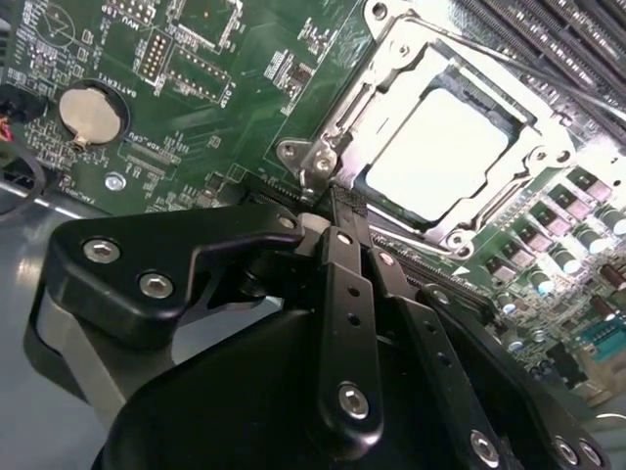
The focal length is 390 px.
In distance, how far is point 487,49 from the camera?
130mm

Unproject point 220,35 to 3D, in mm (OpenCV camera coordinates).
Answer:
(-30, -65, 127)

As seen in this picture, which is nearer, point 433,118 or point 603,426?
point 433,118

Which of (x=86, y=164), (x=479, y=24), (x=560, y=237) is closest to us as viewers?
(x=479, y=24)

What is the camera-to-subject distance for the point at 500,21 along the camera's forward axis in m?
0.12

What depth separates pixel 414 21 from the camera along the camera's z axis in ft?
0.40

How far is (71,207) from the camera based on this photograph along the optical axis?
0.16 m

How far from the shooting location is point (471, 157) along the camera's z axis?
0.15 metres

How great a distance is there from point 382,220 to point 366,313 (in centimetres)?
8.4

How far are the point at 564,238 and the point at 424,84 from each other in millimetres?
109

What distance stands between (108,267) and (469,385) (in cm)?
7.7

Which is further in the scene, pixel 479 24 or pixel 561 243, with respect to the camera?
pixel 561 243

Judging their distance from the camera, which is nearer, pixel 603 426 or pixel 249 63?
pixel 249 63

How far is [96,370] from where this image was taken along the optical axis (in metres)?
0.07

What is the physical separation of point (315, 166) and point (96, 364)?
10.2 cm

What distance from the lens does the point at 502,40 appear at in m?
0.13

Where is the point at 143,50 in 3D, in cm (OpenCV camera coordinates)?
(-5.6, -6.1, 12.8)

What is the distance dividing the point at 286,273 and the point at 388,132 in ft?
0.22

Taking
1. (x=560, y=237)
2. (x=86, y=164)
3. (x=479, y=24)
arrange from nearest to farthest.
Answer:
(x=479, y=24) < (x=86, y=164) < (x=560, y=237)

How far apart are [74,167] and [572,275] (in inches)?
9.18

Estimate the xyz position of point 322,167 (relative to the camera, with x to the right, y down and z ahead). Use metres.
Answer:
(0.004, -0.025, 0.149)

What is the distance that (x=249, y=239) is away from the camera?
0.10m

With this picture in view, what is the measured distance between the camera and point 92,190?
6.16 inches
